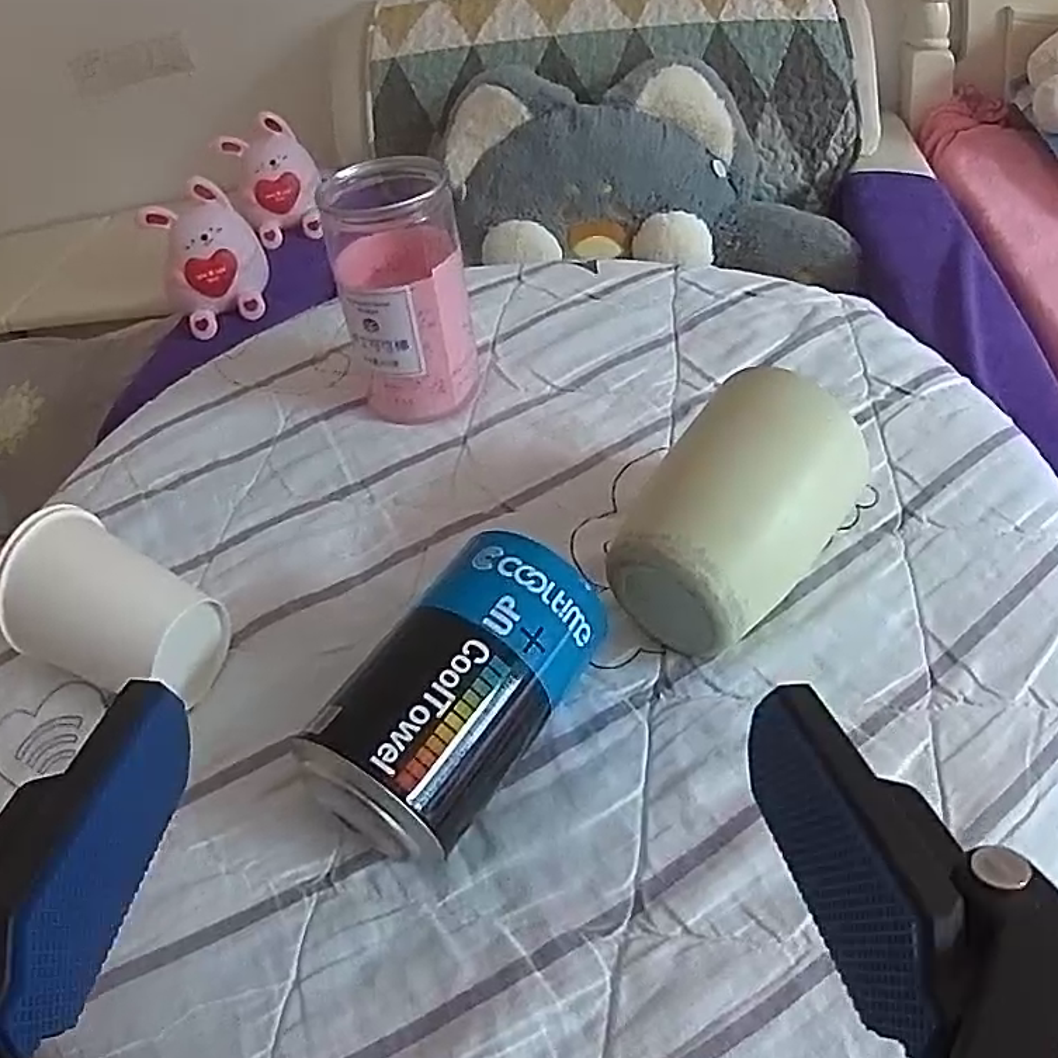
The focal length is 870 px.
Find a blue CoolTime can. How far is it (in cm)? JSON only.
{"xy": [422, 735], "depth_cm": 25.8}
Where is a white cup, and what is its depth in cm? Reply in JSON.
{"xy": [77, 602], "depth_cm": 33.0}
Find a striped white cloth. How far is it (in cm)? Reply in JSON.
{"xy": [586, 1046], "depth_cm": 21.8}
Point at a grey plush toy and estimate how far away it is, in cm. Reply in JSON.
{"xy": [648, 170], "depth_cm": 95.5}
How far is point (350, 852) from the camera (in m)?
0.287
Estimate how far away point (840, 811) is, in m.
0.085
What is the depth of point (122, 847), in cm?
9.0
